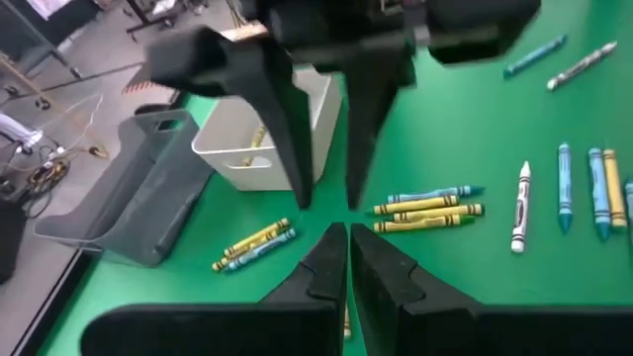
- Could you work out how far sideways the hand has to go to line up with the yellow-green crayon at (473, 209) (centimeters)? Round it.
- Right: 13 cm.
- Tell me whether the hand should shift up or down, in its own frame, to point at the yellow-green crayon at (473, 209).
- Down.
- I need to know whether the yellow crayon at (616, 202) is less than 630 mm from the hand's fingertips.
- Yes.
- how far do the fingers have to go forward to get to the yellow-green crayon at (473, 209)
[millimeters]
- Approximately 164 mm.
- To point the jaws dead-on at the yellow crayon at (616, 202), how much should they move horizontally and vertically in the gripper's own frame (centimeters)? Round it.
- Right: 22 cm and down: 5 cm.
